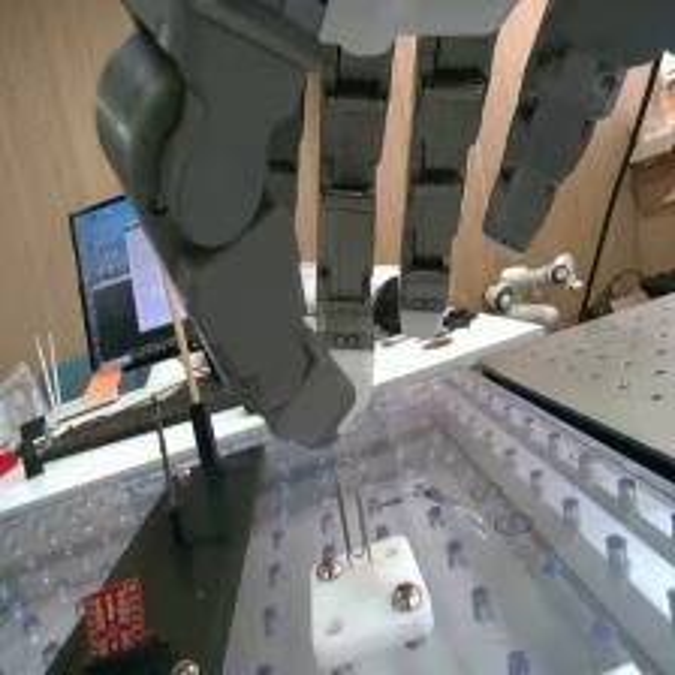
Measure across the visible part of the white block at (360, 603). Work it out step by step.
Real size ≈ 3.9 cm
Opposite edges: (312, 621), (423, 582)
Size in pixels = √((423 - 312)² + (621 - 582)²) = 118 px
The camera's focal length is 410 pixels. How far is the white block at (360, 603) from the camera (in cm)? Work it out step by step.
Depth = focal length · real size / size in pixels = 410 · 3.9 / 118 = 13.6 cm
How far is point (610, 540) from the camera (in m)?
0.144
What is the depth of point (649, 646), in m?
0.110
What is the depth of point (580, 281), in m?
2.536
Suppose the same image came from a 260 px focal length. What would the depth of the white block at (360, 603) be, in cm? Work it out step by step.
Depth = focal length · real size / size in pixels = 260 · 3.9 / 118 = 8.6 cm
